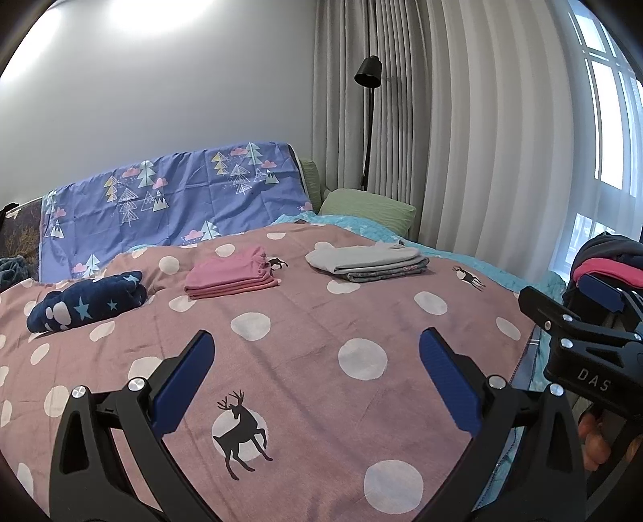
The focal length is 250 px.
is the surface at [228, 447] further away than 400 mm from cam
Reply YES or NO.
NO
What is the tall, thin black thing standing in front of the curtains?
A floor lamp
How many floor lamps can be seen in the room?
There is one floor lamp.
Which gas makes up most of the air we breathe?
Nitrogen
what is distance of the grey curtains at [462, 140] to the camera
In mm, please. No need to be exact. Digits only.
900
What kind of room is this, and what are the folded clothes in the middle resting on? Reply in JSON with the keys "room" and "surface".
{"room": "bedroom", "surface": "bed with a pink dotted cover"}
